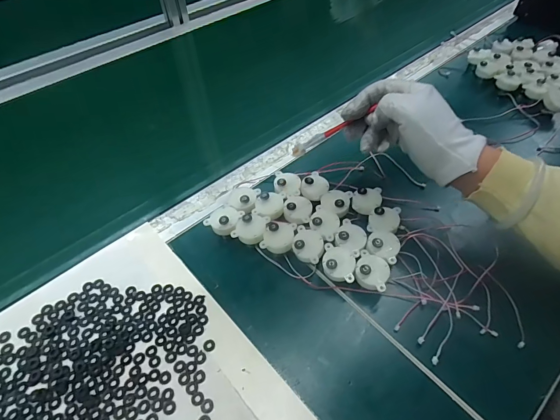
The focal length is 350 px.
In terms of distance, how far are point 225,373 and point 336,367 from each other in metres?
0.097

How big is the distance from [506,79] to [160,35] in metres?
0.652

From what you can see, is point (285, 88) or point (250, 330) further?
point (285, 88)

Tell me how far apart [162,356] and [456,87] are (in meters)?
0.605

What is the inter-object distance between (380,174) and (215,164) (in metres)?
0.688

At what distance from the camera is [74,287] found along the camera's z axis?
1.162ft

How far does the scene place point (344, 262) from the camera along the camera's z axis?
1.113 ft

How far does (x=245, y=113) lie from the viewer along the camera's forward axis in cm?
168.6

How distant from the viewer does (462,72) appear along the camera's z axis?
0.596m

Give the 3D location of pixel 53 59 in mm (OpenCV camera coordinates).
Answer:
(-432, -287, 663)

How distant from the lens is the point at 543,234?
0.295 m

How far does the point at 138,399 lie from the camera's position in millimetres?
292

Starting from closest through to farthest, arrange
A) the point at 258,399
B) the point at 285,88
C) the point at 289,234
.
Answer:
the point at 258,399 → the point at 289,234 → the point at 285,88

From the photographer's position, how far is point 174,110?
986 millimetres

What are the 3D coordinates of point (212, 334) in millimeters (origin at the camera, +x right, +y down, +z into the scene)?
(-63, 116, 325)

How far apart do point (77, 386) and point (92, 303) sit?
7.6 cm

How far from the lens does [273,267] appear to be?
1.199 ft

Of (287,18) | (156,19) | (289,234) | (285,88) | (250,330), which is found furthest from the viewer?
(285,88)

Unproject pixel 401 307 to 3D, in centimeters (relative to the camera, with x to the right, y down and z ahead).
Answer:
(11.8, 9.4, 33.6)

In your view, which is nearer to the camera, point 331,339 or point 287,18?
point 331,339

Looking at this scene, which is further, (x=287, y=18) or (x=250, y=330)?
(x=287, y=18)

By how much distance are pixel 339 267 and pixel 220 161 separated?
0.788m

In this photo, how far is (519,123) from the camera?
0.511 metres
